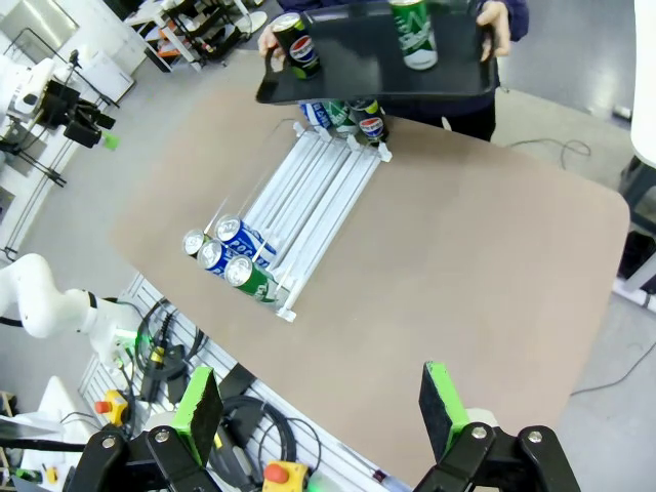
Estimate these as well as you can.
For this image, determine the depth of point (17, 210). (in m) Tell me briefly.
Looks like 3.24 meters.
Camera-to-tray seen at (359, 62) range? (in m) Tell me briefly.
I'd say 0.60 meters.
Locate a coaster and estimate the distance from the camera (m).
The camera can't see the coaster from here.
farther from camera: point (610, 314) or point (118, 388)? Tell me briefly.
The more distant is point (610, 314).
